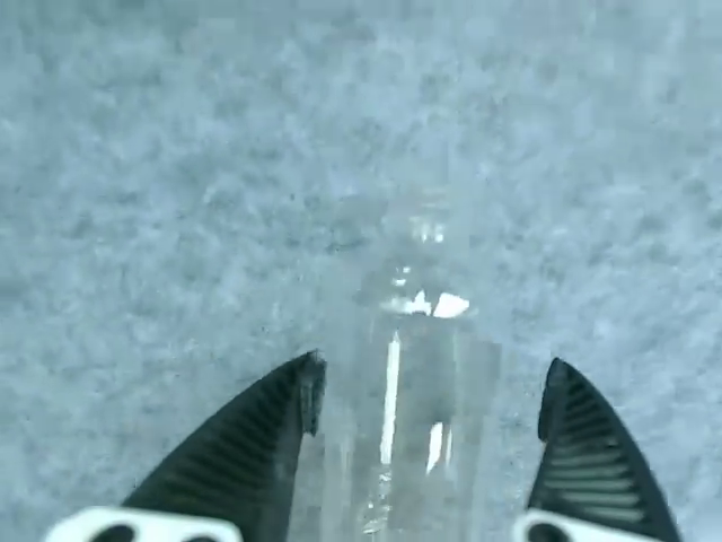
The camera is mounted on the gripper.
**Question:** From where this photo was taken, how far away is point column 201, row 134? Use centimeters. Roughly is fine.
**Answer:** 12 cm or so.

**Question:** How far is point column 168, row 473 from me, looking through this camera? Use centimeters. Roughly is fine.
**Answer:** Around 8 cm.

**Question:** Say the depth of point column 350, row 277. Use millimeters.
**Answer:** Roughly 136 mm.

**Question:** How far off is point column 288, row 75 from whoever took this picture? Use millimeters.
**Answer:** I'd estimate 120 mm.

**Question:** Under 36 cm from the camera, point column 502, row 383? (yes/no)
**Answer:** yes

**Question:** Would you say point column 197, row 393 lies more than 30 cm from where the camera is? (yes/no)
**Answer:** no

